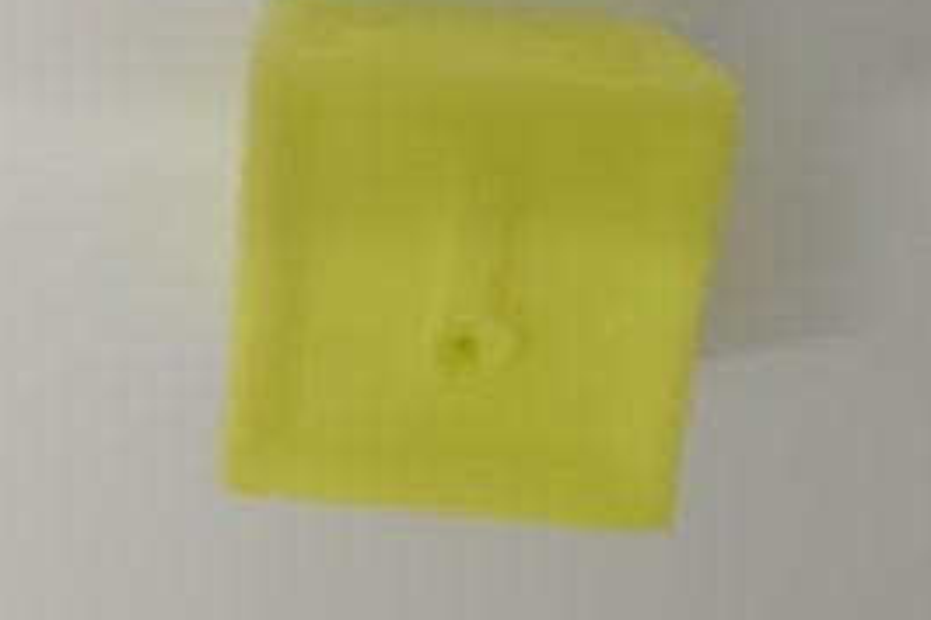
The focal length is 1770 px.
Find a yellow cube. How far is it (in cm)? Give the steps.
Pixel: (484, 187)
Endpoints: (243, 237), (703, 280)
Size in pixels = sqrt((703 - 243)^2 + (280 - 237)^2) = 462 px
Physical size: about 5.4 cm
Distance = focal length * physical size / size in pixels = 1770 * 5.4 / 462 = 20.7 cm
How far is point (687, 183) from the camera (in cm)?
20.4
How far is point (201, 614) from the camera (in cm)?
27.2
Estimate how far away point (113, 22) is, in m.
0.248
